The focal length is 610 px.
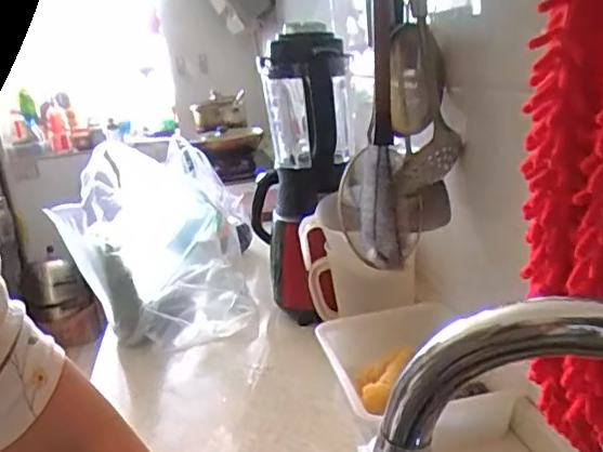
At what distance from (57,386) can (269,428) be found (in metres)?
0.480

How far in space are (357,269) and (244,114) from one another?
5.548 feet

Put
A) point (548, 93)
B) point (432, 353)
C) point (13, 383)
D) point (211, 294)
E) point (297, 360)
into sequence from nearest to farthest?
point (432, 353) → point (13, 383) → point (548, 93) → point (297, 360) → point (211, 294)

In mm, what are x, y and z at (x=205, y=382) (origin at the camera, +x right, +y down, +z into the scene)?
(-142, 231, 902)

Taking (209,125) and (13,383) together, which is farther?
(209,125)

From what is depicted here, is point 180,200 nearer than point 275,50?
No

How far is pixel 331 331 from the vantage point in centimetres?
82.6

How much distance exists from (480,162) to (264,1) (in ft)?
5.152

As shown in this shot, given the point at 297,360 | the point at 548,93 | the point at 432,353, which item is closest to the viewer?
the point at 432,353

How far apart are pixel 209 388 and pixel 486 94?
552mm

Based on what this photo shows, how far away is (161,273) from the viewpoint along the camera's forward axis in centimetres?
120.7

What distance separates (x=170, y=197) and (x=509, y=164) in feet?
1.998

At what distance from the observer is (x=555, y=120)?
1.167 ft

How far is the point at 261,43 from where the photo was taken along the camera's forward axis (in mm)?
2277

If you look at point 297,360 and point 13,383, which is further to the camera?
point 297,360

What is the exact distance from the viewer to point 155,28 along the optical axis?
2.752 meters

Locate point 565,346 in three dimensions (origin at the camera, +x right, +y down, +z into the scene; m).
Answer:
(0.099, 0.045, 0.229)

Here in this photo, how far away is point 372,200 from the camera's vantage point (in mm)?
707

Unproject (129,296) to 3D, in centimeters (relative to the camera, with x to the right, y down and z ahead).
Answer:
(-26.9, 11.1, 95.5)

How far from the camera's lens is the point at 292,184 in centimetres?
101.6

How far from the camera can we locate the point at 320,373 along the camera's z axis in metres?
0.875

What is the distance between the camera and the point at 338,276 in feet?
3.040

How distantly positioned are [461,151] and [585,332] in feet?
1.709
